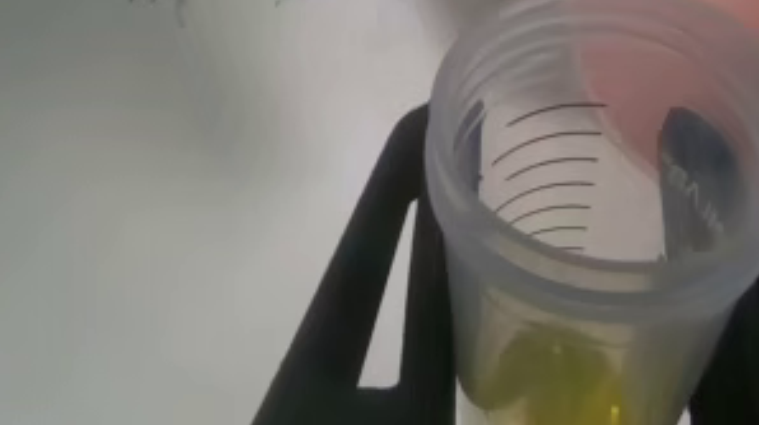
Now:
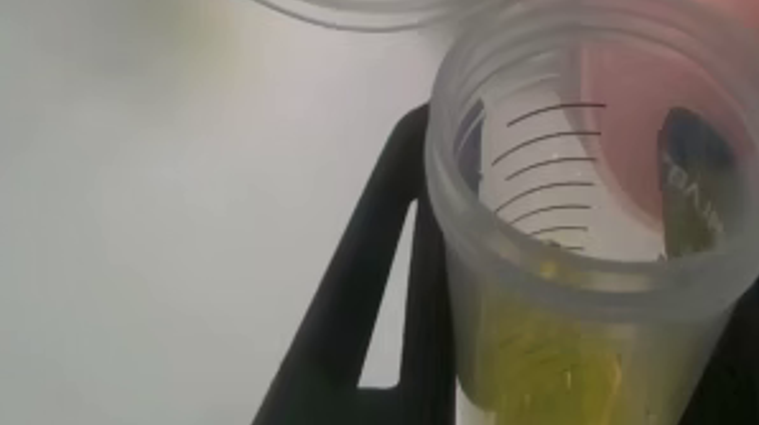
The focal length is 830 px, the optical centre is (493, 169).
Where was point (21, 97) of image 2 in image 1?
[133, 165]
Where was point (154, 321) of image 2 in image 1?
[263, 369]
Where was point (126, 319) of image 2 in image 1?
[238, 367]
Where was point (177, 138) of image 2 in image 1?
[262, 191]
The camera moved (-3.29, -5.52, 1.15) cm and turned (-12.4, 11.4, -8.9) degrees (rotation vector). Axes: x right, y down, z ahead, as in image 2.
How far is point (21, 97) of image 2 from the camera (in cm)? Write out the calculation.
Same point in image 1: (133, 165)
Lens distortion: small
With the camera's turn undone = (133, 165) rotated by (12.4, -11.4, 8.9) degrees = (-81, -109)
Shift in y = -109 - 97 = -206 px
Pixels from centre = -109 - 169 = -278 px
Depth = (focal length · move down - pixels from centre · move ahead) / shift = (830 · (-5.52) - (-278) · 1.15) / (-206) = (-4581.6 - (-319.7)) / (-206) = -4261.9 / (-206) = 20.7 cm
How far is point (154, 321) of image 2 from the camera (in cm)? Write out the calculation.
Same point in image 1: (263, 369)
Lens distortion: small
With the camera's turn undone = (263, 369) rotated by (12.4, -11.4, 8.9) degrees = (64, 141)
Shift in y = 141 - 321 = -180 px
Pixels from centre = 141 - 169 = -28 px
Depth = (focal length · move down - pixels from centre · move ahead) / shift = (830 · (-5.52) - (-28) · 1.15) / (-180) = (-4581.6 - (-32.2)) / (-180) = -4549.4 / (-180) = 25.3 cm
